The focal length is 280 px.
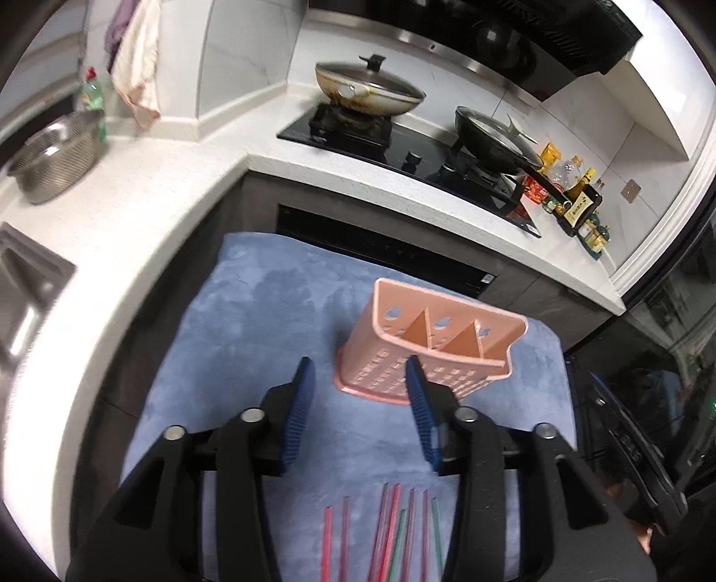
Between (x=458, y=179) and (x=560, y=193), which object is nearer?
(x=560, y=193)

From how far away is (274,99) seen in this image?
0.755m

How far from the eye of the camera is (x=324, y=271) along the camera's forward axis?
16.70 inches

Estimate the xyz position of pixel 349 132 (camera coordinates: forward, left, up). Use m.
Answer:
(0.648, 0.025, 0.422)

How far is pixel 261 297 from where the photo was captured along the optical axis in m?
0.363

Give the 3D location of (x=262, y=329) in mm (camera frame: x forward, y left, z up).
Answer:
(336, 123, -50)

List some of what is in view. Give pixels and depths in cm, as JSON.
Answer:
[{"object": "blue mat", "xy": [268, 313], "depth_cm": 35.2}, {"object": "pink caddy", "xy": [429, 353], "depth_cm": 21.6}]

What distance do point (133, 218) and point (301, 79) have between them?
86.8 cm

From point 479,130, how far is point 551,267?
0.415 metres

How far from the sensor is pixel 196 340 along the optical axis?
0.297 meters

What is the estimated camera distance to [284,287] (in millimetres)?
384

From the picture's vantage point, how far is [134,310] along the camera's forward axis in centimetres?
26.2

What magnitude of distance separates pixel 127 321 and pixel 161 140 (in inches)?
18.02

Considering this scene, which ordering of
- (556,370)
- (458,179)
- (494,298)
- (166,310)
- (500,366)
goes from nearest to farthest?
(500,366) < (166,310) < (556,370) < (458,179) < (494,298)

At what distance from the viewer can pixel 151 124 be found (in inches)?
16.01

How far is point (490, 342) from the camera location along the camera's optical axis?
31.0cm

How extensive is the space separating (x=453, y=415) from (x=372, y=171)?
57.5cm

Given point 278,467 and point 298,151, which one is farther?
point 298,151
